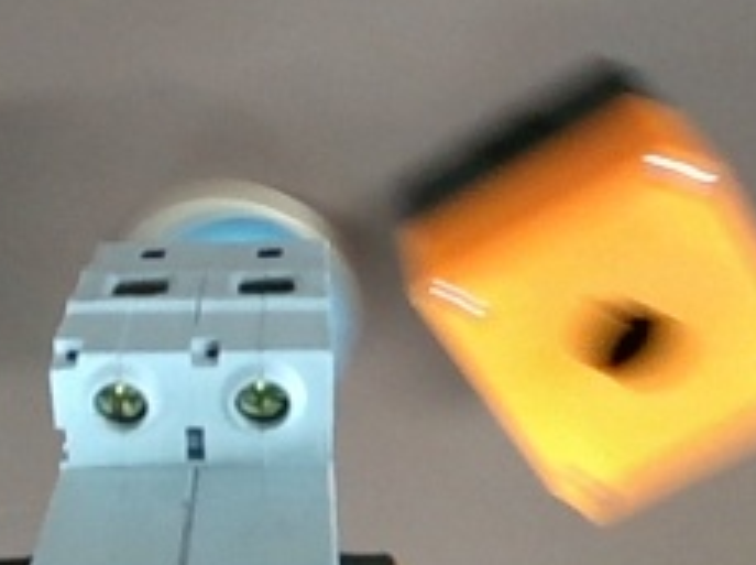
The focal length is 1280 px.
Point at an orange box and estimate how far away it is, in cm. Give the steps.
Location: (589, 265)
Endpoints: (468, 375), (753, 215)
Size in the image = sqrt((753 - 468)**2 + (375 - 215)**2) = 327 px
Physical size ~ 7.7 cm
Distance = focal length * physical size / size in the image = 1280 * 7.7 / 327 = 30.1 cm
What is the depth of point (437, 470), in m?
0.399
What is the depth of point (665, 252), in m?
0.296
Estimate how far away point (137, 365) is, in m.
0.161
